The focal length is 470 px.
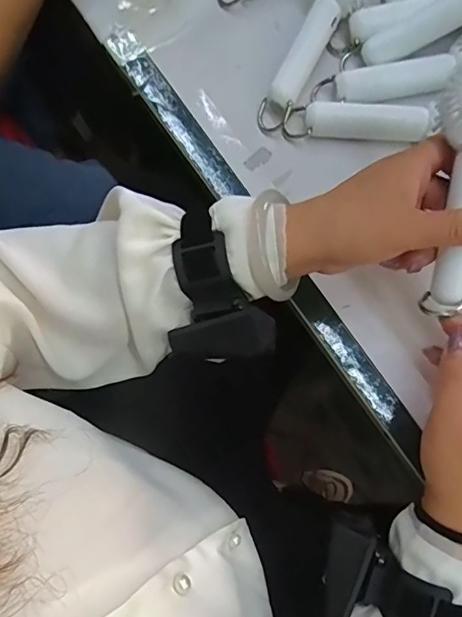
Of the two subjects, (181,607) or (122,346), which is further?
(122,346)

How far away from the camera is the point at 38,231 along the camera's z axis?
33.9 cm

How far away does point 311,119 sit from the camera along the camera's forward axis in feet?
1.285

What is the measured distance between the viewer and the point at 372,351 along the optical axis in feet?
1.180

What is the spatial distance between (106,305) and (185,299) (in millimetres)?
51

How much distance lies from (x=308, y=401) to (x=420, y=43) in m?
0.854

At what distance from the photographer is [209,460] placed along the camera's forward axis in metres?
0.528

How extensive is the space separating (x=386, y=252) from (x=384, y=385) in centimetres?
10.6

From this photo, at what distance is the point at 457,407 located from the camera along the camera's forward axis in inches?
10.54

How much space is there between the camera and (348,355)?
0.351 m

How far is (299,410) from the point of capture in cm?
113.3

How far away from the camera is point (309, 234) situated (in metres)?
0.292

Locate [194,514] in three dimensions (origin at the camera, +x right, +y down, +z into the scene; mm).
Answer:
(-23, 129, 284)

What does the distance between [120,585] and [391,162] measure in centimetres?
27.8

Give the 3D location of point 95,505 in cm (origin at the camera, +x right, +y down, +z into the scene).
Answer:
(-6.5, 9.5, 22.1)

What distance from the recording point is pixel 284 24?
17.29 inches

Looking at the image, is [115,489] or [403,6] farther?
[403,6]

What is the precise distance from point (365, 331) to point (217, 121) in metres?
0.216

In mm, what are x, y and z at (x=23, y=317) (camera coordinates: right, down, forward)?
(-128, 8, 309)

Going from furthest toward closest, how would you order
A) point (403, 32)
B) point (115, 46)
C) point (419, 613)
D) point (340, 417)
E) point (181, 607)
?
point (340, 417) → point (115, 46) → point (403, 32) → point (419, 613) → point (181, 607)

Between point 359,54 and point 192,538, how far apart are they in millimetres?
397

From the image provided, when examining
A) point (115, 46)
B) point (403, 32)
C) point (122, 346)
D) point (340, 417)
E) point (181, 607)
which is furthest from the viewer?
point (340, 417)

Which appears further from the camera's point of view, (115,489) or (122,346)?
(122,346)
